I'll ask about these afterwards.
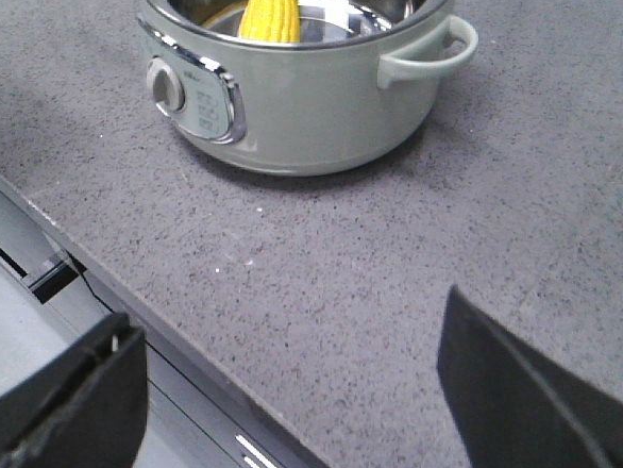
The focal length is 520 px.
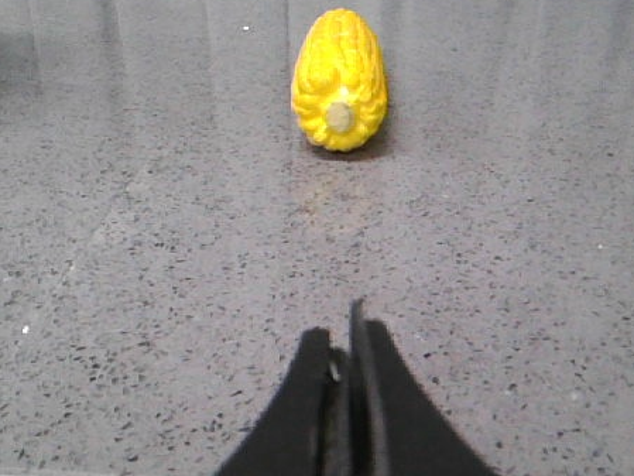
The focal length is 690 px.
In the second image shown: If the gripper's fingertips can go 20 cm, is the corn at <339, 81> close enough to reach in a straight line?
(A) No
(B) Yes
(A)
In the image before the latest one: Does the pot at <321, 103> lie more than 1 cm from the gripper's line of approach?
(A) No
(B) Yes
(B)
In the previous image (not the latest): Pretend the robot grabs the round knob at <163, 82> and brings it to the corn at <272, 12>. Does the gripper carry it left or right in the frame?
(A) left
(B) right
(B)
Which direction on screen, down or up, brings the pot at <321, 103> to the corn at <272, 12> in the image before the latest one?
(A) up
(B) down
(A)
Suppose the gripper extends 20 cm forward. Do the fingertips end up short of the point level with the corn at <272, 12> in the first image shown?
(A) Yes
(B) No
(A)
